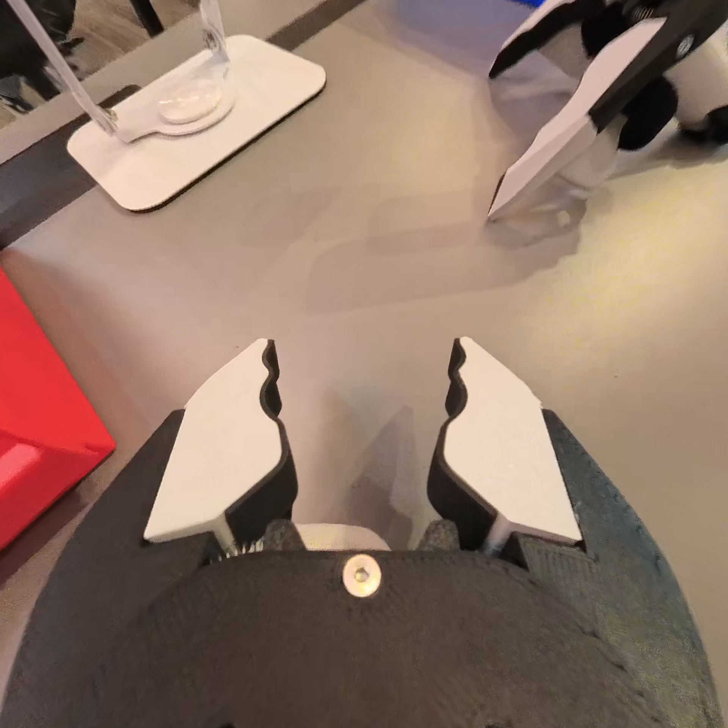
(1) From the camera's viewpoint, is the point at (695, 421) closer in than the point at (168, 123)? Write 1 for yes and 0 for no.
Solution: 1
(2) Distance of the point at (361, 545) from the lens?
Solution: About 0.147 m
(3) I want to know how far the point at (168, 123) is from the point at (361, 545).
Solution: About 0.384 m
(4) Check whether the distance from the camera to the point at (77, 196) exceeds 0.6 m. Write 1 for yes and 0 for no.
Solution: 0
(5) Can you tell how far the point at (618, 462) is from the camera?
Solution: About 0.148 m
